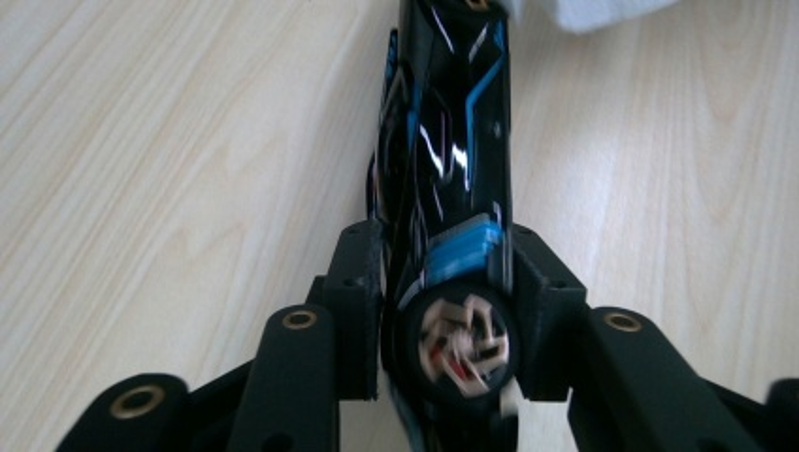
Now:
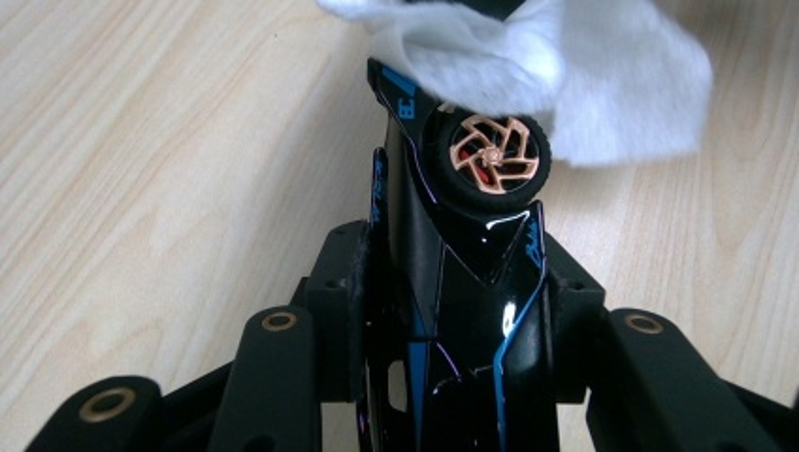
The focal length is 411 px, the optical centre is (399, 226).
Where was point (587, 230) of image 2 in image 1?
[592, 119]
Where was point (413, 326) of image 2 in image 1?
moved
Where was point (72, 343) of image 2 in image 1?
[174, 247]
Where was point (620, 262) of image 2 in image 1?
[626, 141]
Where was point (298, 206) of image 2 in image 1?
[344, 126]
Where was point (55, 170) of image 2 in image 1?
[146, 121]
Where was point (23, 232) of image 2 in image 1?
[127, 169]
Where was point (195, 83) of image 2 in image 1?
[248, 44]
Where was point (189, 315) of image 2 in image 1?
[264, 217]
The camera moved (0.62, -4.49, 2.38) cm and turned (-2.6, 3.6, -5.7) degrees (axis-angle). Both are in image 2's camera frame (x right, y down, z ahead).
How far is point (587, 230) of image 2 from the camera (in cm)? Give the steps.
Match in image 1: (592, 119)
Lens distortion: small
With the camera's turn undone = (592, 119) rotated by (2.6, -3.6, 5.7) degrees = (574, 120)
Disparity in y = 120 − 230 = -110 px
Pixels from centre = 120 − 226 = -106 px
Depth = (focal length × move down − pixels from centre × move ahead) / disparity = (411 × (-4.49) − (-106) × 2.38) / (-110) = (-1845.39 − (-252.28)) / (-110) = -1593.11 / (-110) = 14.5 cm
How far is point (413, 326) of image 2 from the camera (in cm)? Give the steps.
Match in image 1: it moved, so can't triangulate
Depth ≈ 7.5 cm
